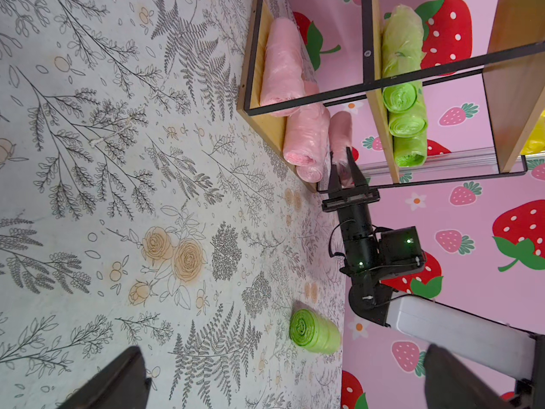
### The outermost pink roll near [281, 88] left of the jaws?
Yes.

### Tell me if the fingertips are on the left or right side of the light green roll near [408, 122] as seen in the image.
left

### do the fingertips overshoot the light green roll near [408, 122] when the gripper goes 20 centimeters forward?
No.

